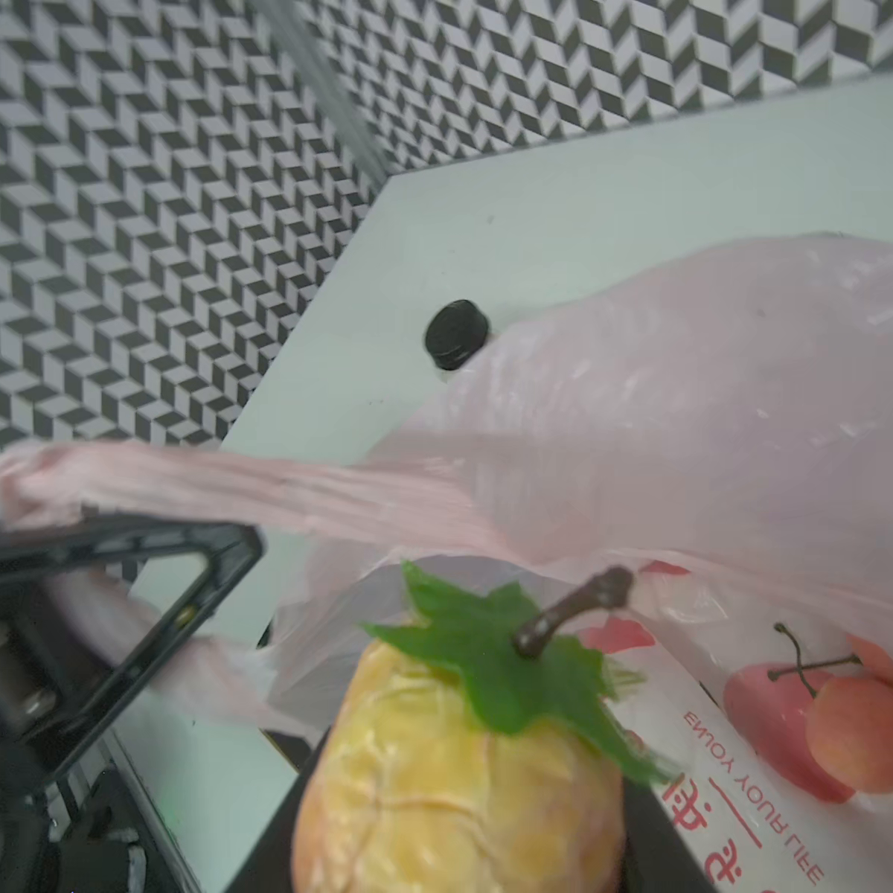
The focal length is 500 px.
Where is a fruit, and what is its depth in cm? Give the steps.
Position in the image: (863, 733)
Opposite edges: (841, 781), (889, 688)
Span in the image = √((889 - 841)² + (781 - 688)²) = 105 px
Actual span ≈ 3.9 cm
Distance from the camera = focal length · actual span / span in the image = 500 · 3.9 / 105 = 18.6 cm
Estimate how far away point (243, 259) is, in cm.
68.2
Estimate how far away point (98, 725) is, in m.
0.139
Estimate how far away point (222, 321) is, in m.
0.678
